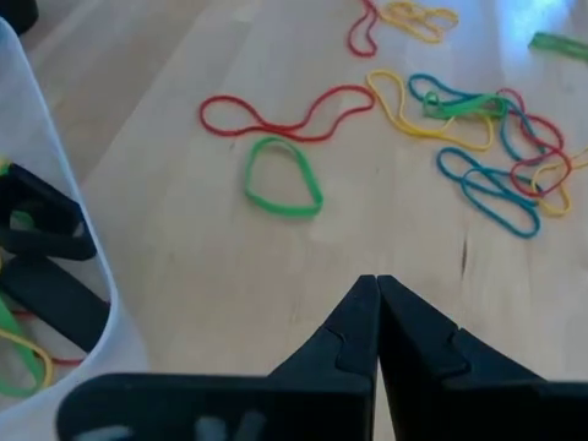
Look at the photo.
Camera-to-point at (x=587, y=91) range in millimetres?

352mm.

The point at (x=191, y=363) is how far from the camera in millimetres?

195mm.

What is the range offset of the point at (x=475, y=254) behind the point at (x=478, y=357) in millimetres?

183mm.

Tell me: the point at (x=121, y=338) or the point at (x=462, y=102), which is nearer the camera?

The point at (x=121, y=338).

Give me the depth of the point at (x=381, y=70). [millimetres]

337mm.

